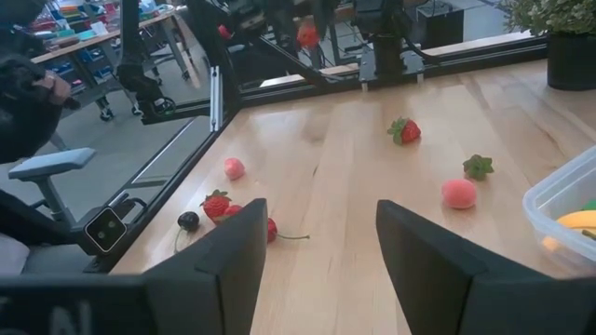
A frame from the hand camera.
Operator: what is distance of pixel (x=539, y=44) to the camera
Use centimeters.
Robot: 55.3 centimeters from the camera.
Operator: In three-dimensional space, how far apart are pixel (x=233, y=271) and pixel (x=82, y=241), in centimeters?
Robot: Around 39.3 centimeters.
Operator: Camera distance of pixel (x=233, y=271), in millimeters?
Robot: It's 62 millimeters away.
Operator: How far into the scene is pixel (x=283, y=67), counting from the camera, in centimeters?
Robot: Its depth is about 66.9 centimeters.
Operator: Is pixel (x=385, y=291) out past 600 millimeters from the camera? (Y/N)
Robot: N.
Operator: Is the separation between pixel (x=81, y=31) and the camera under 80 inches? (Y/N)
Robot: N.
